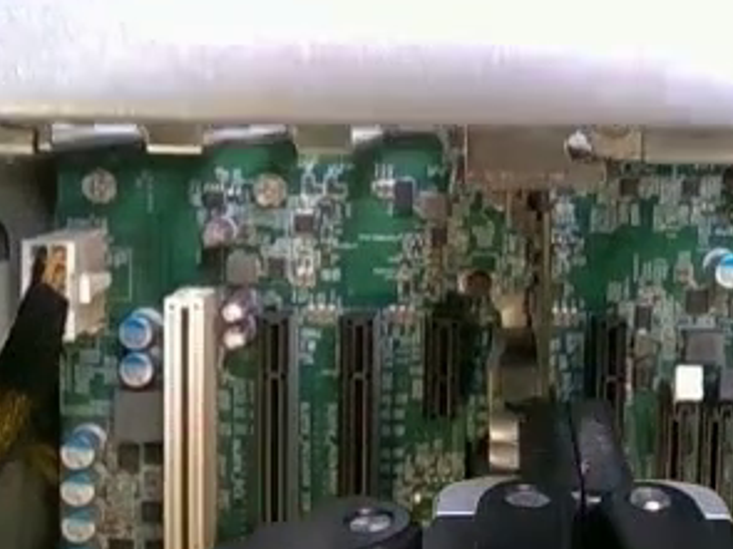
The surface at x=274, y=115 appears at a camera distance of 9 cm.
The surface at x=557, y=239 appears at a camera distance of 24 cm.
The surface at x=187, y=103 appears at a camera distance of 9 cm.
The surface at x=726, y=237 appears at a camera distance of 24 cm.
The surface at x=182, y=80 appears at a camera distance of 9 cm.
